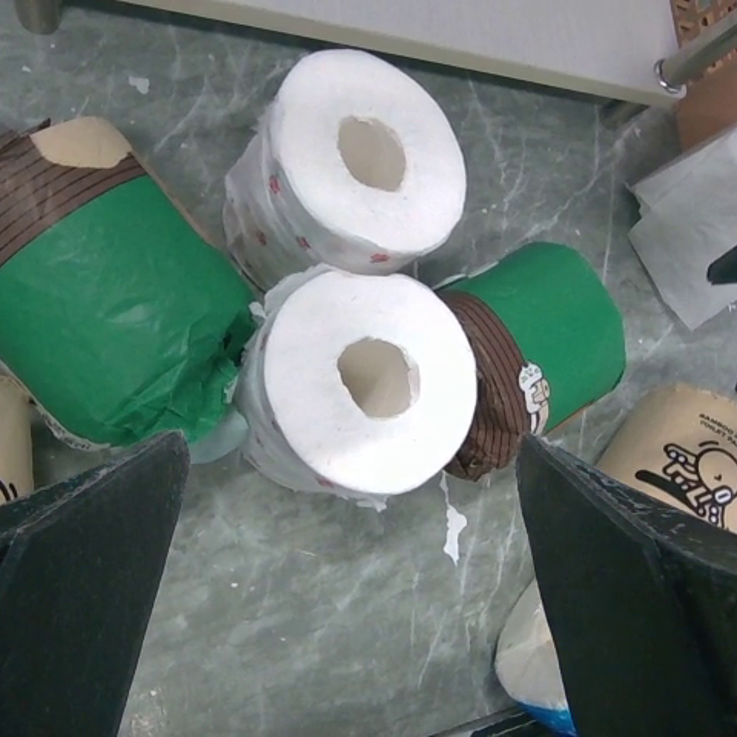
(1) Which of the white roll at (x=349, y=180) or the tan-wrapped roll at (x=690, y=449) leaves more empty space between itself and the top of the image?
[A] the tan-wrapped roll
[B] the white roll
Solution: A
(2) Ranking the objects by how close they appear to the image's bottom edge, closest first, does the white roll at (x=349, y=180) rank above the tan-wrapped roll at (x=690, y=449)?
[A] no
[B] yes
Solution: A
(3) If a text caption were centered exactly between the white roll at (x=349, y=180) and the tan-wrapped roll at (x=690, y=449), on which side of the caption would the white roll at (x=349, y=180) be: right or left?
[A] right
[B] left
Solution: B
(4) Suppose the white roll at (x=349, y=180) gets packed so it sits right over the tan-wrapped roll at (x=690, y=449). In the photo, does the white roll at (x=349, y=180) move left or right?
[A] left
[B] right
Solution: B
